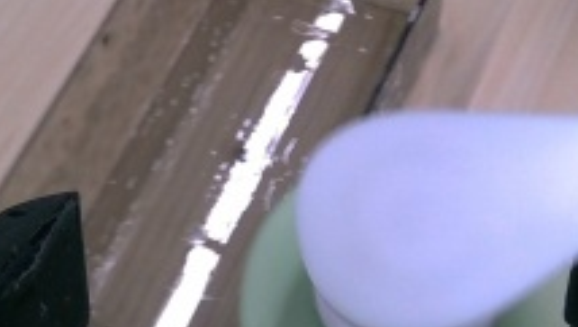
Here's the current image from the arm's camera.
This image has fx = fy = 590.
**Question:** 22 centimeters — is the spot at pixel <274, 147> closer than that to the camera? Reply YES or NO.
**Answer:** NO

